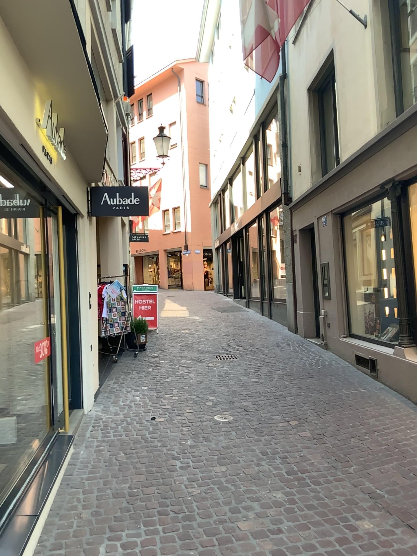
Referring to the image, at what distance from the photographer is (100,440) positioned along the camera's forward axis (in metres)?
4.37

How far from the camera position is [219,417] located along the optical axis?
197 inches

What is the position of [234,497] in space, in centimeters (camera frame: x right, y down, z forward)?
(18, 159, 333)

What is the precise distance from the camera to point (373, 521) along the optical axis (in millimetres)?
3055

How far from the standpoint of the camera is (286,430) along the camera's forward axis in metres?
4.62

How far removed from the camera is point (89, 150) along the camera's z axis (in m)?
4.44

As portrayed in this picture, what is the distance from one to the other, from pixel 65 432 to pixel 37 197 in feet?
7.19

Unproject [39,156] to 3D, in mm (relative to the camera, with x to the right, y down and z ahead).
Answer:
(-1165, -821, 3170)

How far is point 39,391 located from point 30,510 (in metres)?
1.66

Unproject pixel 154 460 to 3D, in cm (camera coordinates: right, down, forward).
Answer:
(-47, 157, 394)

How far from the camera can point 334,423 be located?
4781mm

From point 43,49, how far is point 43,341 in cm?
249

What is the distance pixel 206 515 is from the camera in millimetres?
3098

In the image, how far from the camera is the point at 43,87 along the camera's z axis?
3.06 m

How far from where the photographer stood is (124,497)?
3322 millimetres

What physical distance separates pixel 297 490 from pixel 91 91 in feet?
10.7
